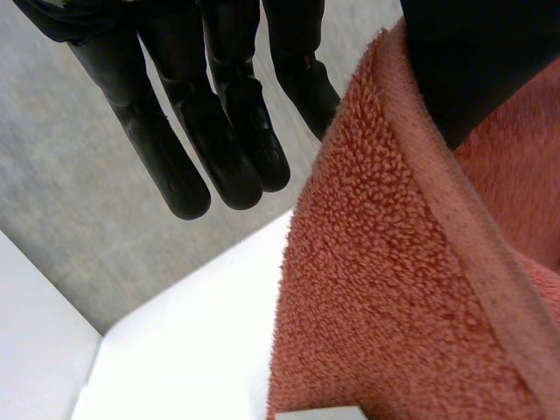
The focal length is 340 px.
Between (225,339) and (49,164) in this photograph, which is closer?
(225,339)

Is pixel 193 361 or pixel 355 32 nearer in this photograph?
pixel 193 361

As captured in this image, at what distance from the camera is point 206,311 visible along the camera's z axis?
0.55 metres

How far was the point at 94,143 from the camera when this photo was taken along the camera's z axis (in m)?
0.61

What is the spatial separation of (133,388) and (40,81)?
51.2 centimetres

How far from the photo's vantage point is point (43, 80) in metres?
0.57

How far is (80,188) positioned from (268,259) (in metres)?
0.37

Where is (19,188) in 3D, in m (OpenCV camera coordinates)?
(-0.458, -0.043, 0.597)

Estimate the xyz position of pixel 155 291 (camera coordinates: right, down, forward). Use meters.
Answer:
(-0.261, 0.164, 0.712)

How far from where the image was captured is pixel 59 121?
0.59 metres

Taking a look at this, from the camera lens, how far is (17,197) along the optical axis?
23.59 inches

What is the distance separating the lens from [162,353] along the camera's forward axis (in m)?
0.51

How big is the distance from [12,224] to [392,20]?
84.2cm

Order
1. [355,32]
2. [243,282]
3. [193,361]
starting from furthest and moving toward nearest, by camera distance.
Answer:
[355,32] → [243,282] → [193,361]

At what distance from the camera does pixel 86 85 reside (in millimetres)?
589

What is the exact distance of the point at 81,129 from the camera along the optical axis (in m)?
0.60

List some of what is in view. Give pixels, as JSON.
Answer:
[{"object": "towel", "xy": [377, 289]}]

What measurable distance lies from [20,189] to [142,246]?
0.23 meters
